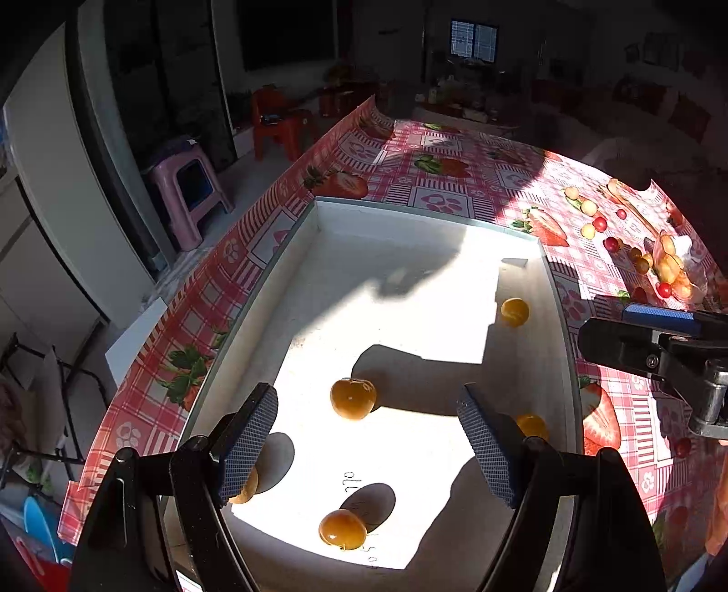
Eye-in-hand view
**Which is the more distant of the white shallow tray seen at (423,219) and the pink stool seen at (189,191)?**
I'd go with the pink stool.

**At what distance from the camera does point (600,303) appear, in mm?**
The depth is 213 mm.

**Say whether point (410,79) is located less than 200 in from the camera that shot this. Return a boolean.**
True

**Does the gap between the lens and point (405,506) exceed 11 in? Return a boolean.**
False

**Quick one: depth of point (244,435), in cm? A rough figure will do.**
Looks like 8 cm.

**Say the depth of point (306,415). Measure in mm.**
That's 155 mm.

